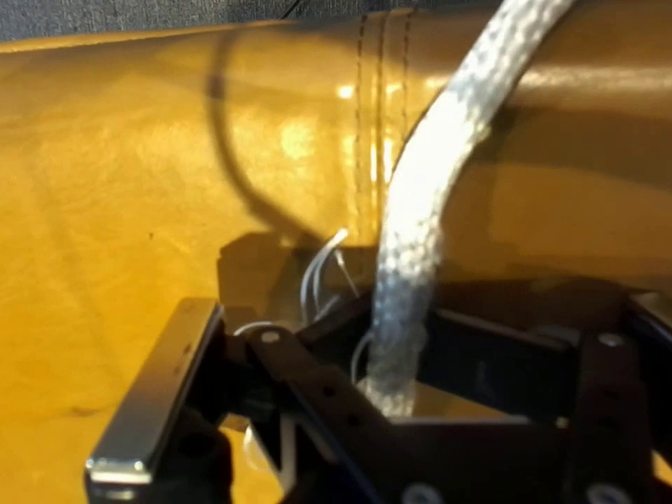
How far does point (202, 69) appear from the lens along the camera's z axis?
0.146 m

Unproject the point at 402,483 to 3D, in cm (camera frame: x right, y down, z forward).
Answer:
(0.9, 3.3, 7.3)

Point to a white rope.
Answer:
(423, 182)

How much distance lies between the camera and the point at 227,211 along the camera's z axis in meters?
0.154

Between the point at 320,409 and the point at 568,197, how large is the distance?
3.67 inches

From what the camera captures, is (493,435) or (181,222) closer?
(493,435)

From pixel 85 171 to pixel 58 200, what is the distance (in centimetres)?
1.4

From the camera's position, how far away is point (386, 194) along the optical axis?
0.146 meters

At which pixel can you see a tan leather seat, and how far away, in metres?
[64, 238], 0.161 metres

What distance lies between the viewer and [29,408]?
0.601 feet

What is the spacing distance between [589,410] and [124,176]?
0.134 m

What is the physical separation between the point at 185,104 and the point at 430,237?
0.079 meters

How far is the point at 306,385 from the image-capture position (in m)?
0.096

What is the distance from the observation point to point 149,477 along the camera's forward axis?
0.261 feet

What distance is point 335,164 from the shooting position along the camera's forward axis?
0.477ft

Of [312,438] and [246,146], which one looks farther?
[246,146]

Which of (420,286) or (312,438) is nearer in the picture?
(312,438)

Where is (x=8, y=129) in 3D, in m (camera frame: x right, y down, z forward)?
(-0.101, -0.038, 0.152)

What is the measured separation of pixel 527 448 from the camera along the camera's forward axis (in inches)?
3.56
